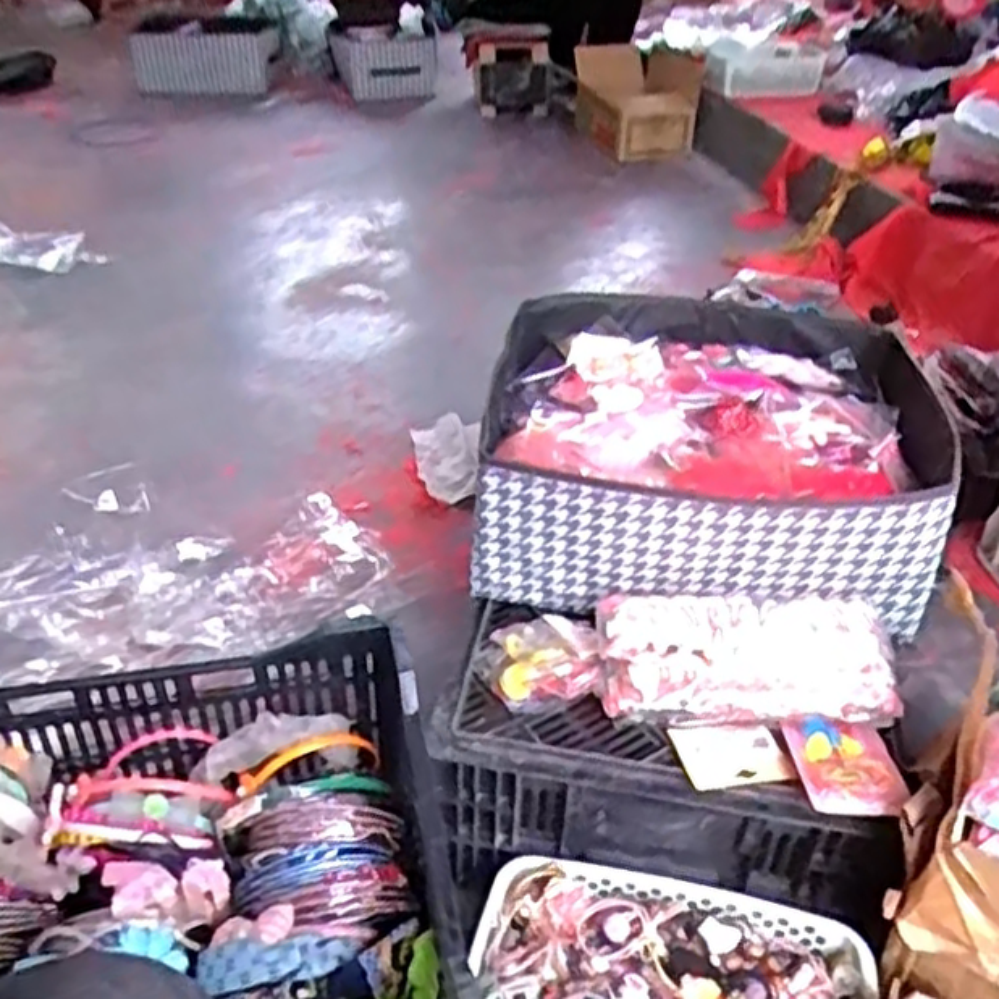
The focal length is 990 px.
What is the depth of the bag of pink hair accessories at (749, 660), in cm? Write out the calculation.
Endpoints: (599, 656), (892, 660)
Physical size ≈ 24.1 cm
Apparent size = √((892 − 599)² + (660 − 656)²) = 293 px
Distance from the camera = focal length × physical size ÷ apparent size = 990 × 24.1 ÷ 293 = 81.4 cm
